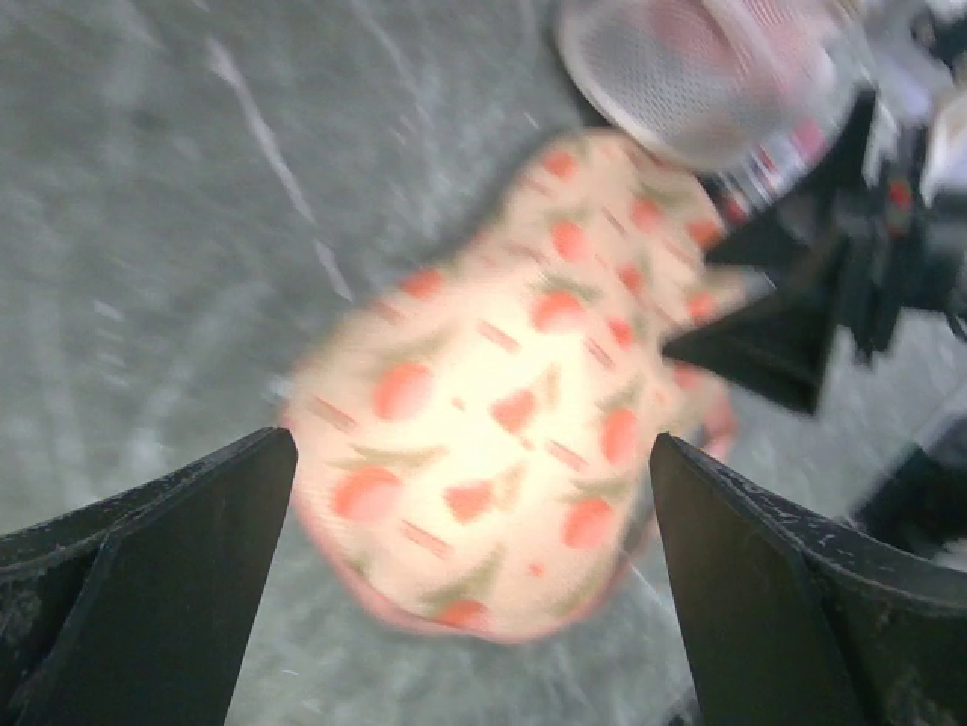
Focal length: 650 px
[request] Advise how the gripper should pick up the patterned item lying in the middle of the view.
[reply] Pinch a raised fold or its narrower end between the jaws and lift gently, as it looks soft and floppy.
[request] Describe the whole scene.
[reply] A soft-looking item with a fruit-like pattern lies on a scuffed surface between two dark gripper jaws. A rounded mesh-like object sits near the top, with a black mechanical-looking claw and some blurry clutter at the right. The picture is out of focus overall.
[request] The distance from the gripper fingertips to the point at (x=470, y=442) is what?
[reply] 14.0 cm
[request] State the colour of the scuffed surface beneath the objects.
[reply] It is grey with a slight green tint and paler streaks.
